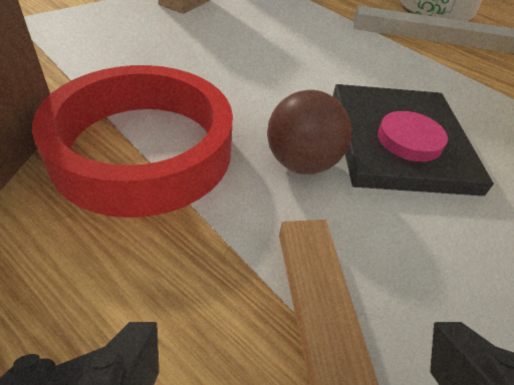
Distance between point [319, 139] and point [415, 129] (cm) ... 7.1 cm
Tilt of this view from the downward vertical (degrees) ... 44°
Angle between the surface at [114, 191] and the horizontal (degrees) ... 90°
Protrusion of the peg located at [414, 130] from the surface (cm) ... 0.7 cm
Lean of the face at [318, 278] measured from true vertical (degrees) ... 90°
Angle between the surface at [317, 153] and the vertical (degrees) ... 10°
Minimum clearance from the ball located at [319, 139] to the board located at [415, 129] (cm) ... 0.7 cm
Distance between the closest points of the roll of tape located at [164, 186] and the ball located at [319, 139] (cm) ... 1.8 cm
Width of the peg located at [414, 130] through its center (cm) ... 3.6 cm
